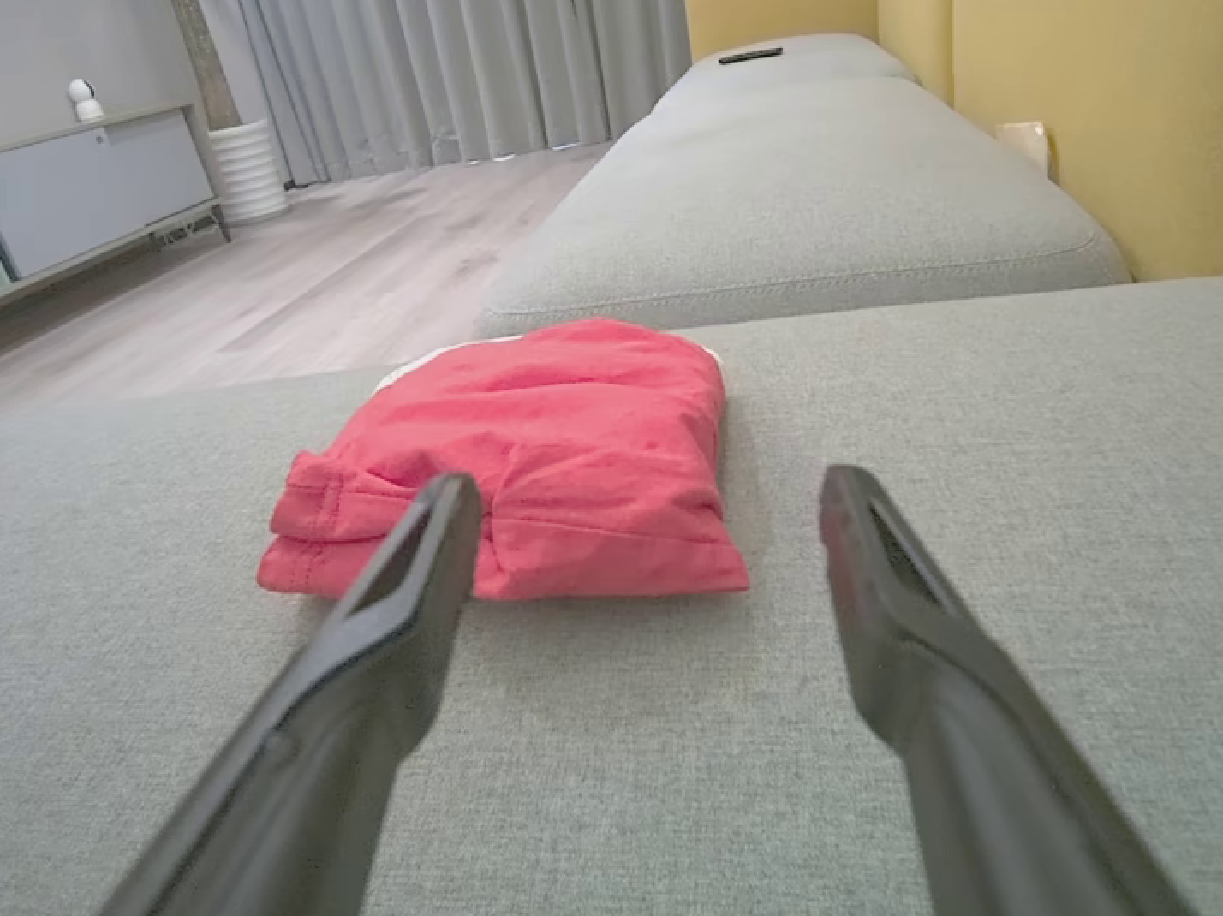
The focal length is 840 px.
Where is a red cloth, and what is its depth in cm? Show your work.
Location: (572, 410)
Endpoints: (291, 469), (714, 455)
Span in pixels = sqrt((714 - 291)^2 + (469 - 455)^2) = 423 px
Actual span: about 13.8 cm
Depth = focal length * actual span / span in pixels = 840 * 13.8 / 423 = 27.4 cm
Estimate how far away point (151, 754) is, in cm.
25.5
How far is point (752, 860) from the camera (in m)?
0.20
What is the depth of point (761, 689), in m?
0.23
